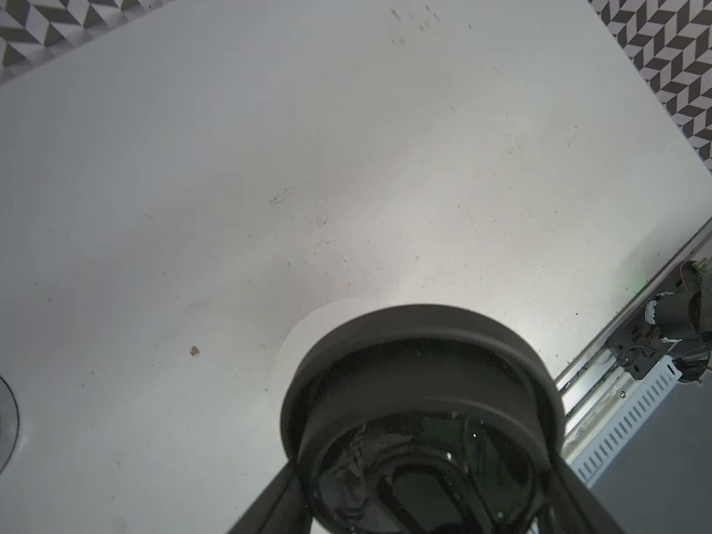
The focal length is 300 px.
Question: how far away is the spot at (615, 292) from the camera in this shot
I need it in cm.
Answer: 40.1

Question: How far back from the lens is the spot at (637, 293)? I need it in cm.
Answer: 40.0

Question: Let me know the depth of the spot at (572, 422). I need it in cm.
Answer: 37.0

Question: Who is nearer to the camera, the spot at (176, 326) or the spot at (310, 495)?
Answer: spot at (310, 495)

